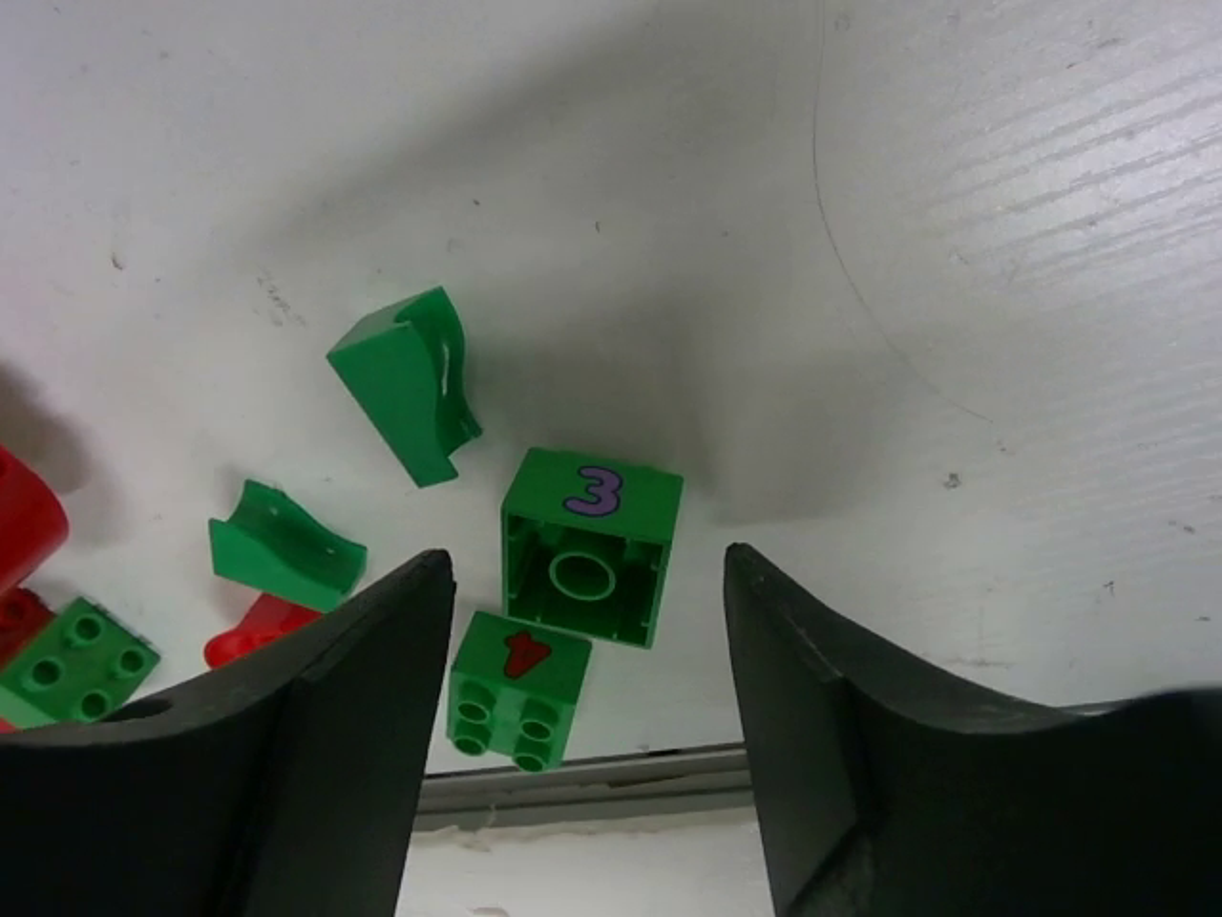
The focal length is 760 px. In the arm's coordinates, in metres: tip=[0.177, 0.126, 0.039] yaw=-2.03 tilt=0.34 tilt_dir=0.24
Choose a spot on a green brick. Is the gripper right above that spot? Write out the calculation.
Green brick: pixel (587, 524)
Going straight down, the gripper lands at: (588, 561)
Offset right in the picture: about 0.001 m
Offset up in the picture: about 0.015 m
Picture right, in the arm's axes = (cos(yaw), sin(yaw)) = (cos(-2.03), sin(-2.03)) = (-0.443, -0.896)
Picture up, in the arm's axes = (-sin(yaw), cos(yaw)) = (0.896, -0.443)
Move = offset right * picture right + offset up * picture up = 0.001 * (-0.443, -0.896) + 0.015 * (0.896, -0.443) = (0.013, -0.008) m
Goal = tip + move = (0.177, 0.126) + (0.013, -0.008) = (0.190, 0.118) m
Length of the move = sqrt(0.013^2 + (-0.008)^2) = 0.015 m
Lined up (within 0.02 m)? 0.015 < 0.02, so yes
